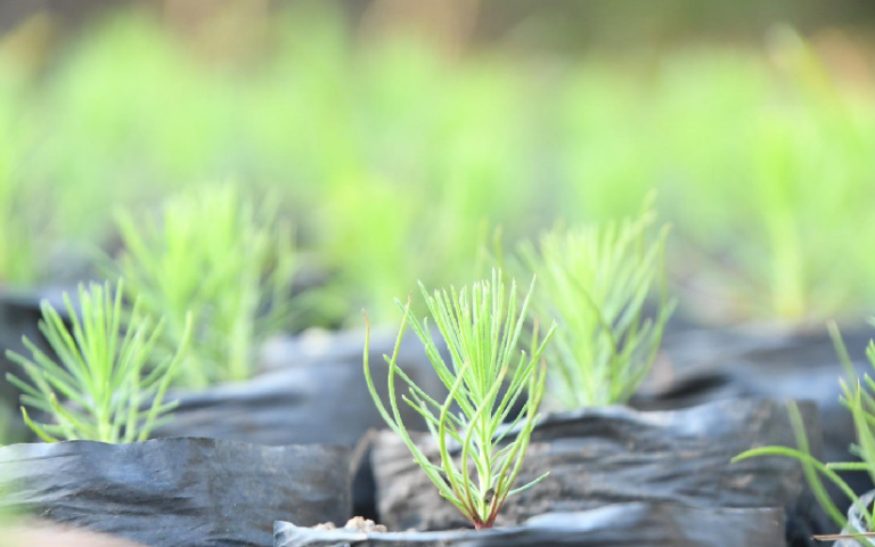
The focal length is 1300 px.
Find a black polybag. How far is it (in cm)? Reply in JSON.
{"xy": [618, 464], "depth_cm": 25.0}
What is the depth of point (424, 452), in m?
0.254
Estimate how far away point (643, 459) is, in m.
0.250
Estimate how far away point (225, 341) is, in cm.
30.7
